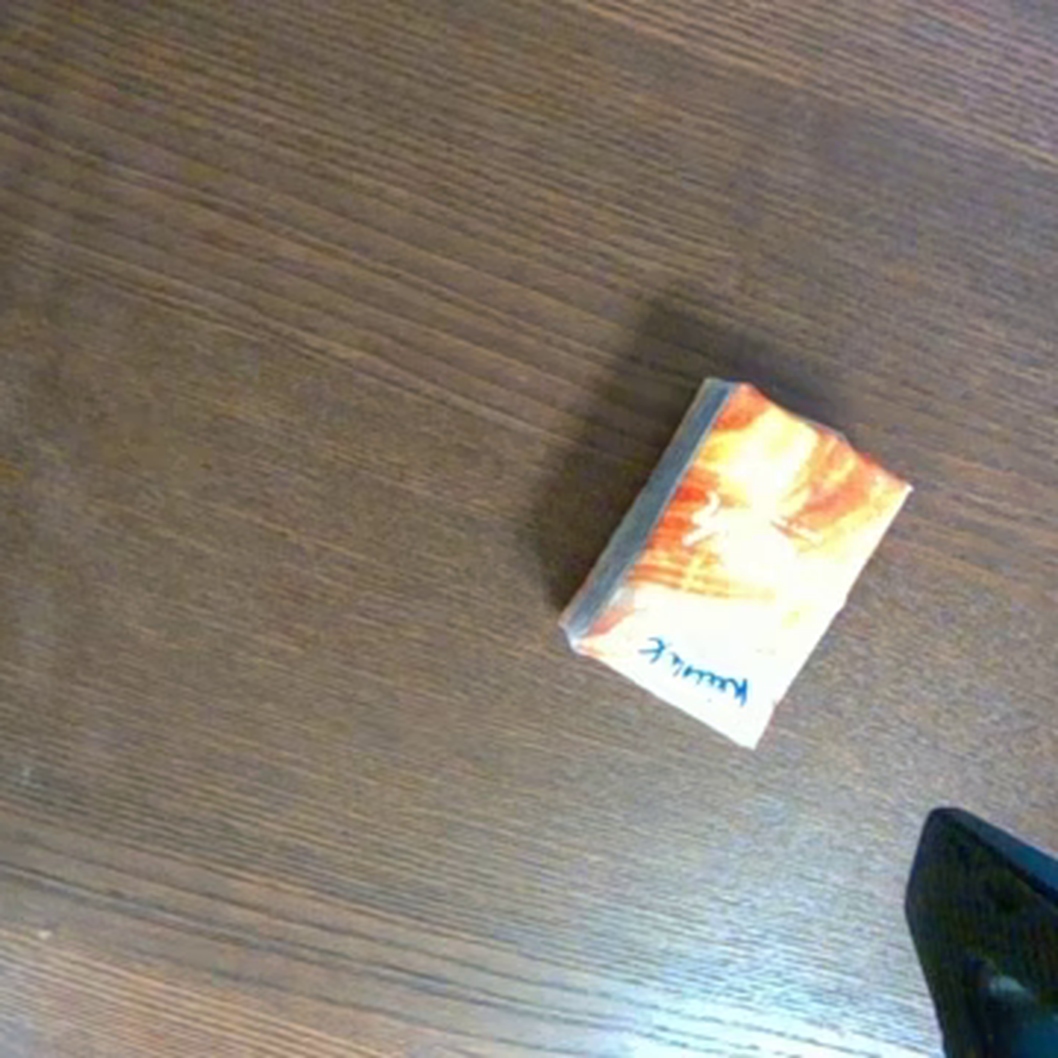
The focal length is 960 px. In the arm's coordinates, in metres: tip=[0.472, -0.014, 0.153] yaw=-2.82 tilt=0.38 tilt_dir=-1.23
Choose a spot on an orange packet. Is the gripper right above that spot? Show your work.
Orange packet: at (703, 606)
Going straight down, the gripper lands at: (448, 612)
Offset right in the image: about 0.059 m
Offset up in the image: about 0.007 m
Image right, in the arm's axes = (cos(yaw), sin(yaw)) = (cos(-2.82), sin(-2.82)) = (-0.949, -0.316)
Image up, in the arm's axes = (-sin(yaw), cos(yaw)) = (0.316, -0.949)
Move = offset right * image right + offset up * image up = 0.059 * (-0.949, -0.316) + 0.007 * (0.316, -0.949) = (-0.054, -0.025) m
New position = tip + move = (0.472, -0.014) + (-0.054, -0.025) = (0.418, -0.039) m
Distance to move = sqrt((-0.054)^2 + (-0.025)^2) = 0.060 m
Lined up (within 0.02 m)? 0.060 >= 0.02, so no
